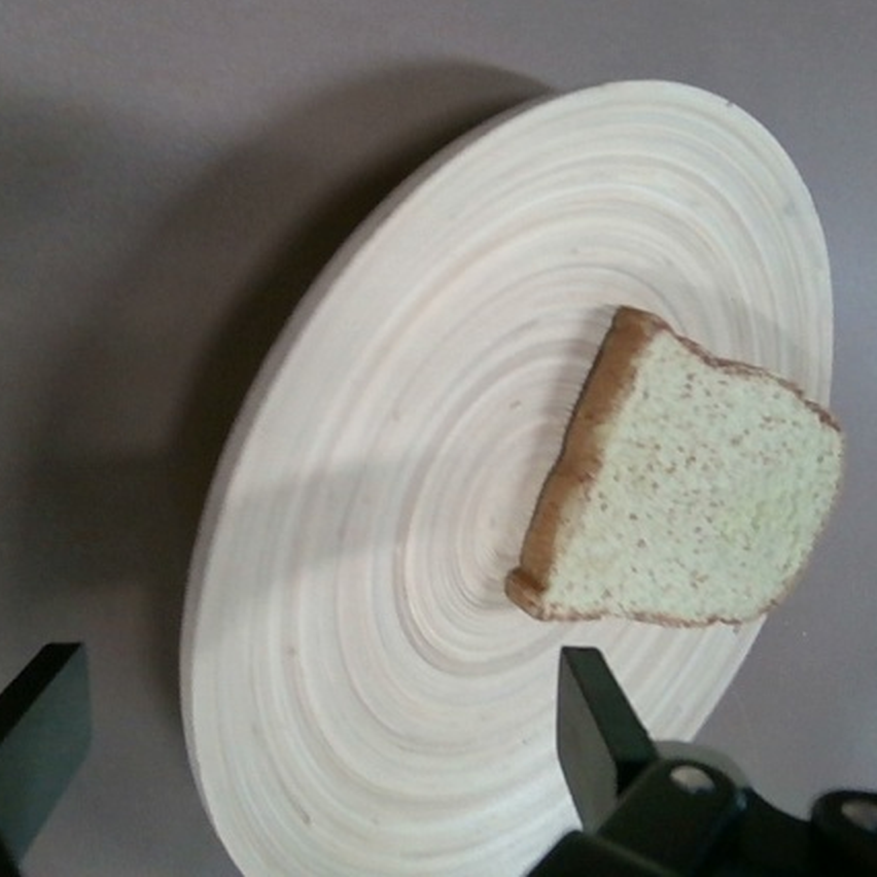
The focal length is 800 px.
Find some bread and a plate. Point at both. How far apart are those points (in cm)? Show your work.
Bread: at (688, 495), depth: about 31.0 cm
Plate: at (369, 686), depth: about 26.2 cm
Difference in the image plane: about 13.6 cm
Depth difference = 31.0 - 26.2 = 4.8 cm
Total distance = sqrt(difference in the image plane^2 + depth difference^2) = sqrt(13.6^2 + 4.8^2) = 14.4 cm
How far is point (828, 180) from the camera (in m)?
0.397
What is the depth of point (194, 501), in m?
0.227
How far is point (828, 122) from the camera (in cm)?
38.3
